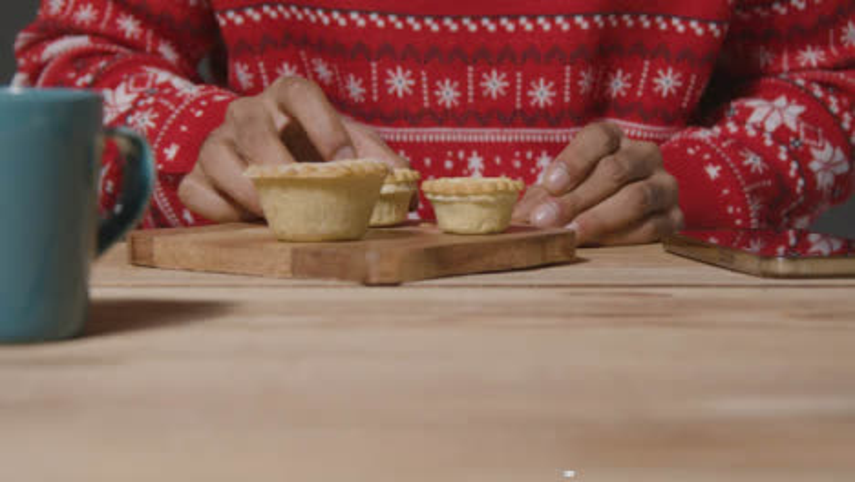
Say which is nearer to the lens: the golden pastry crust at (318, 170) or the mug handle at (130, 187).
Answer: The mug handle.
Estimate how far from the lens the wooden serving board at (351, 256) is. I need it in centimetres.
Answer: 76.9 cm.
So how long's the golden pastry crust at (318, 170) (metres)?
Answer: 0.076 m.
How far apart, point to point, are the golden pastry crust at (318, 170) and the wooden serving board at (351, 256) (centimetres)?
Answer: 8.2 cm.
